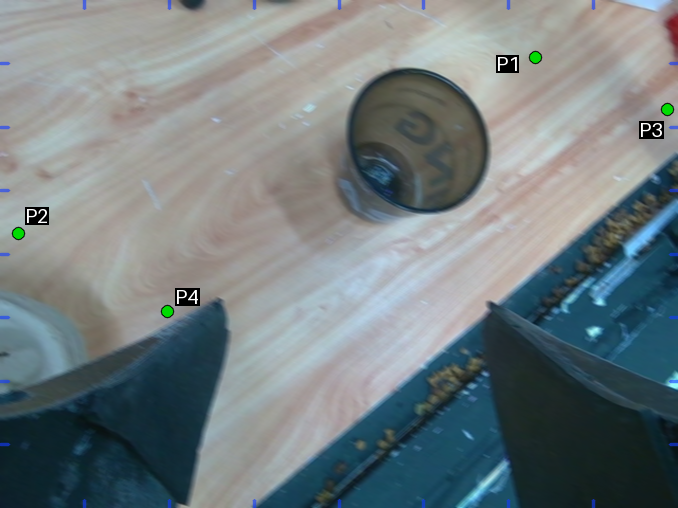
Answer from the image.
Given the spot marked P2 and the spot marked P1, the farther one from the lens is the spot marked P1.
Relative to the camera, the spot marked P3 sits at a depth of 44.1 cm.
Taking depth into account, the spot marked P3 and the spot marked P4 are 49.8 cm apart.
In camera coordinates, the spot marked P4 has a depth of 30.9 cm.
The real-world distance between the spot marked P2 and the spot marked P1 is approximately 43.4 cm.
